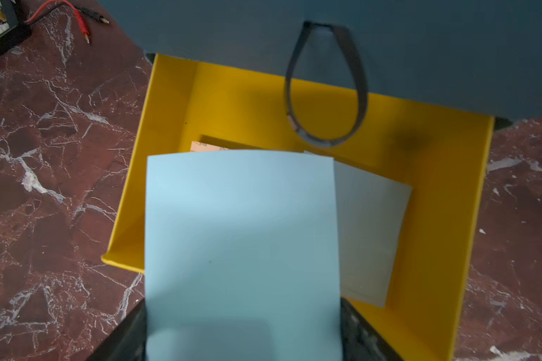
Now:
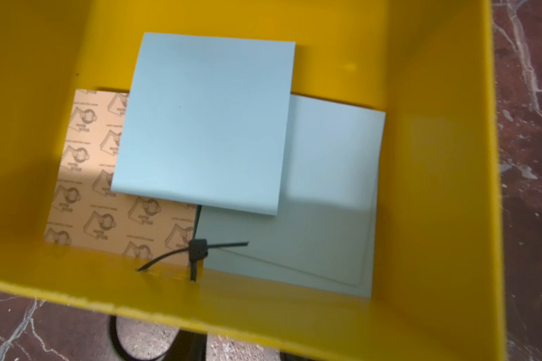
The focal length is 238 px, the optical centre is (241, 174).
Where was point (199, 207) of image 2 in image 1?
hidden
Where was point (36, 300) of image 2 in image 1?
hidden
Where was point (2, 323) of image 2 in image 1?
[123, 275]
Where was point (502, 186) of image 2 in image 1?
[512, 177]
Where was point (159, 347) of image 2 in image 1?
hidden
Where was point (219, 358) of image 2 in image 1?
hidden
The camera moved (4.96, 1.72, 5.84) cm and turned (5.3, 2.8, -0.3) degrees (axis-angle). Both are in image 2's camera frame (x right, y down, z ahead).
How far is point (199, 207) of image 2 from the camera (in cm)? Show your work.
Same point in image 1: hidden, so can't triangulate
Estimated depth: about 15.6 cm
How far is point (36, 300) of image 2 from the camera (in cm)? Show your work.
Same point in image 1: hidden, so can't triangulate
Estimated depth: about 20.0 cm
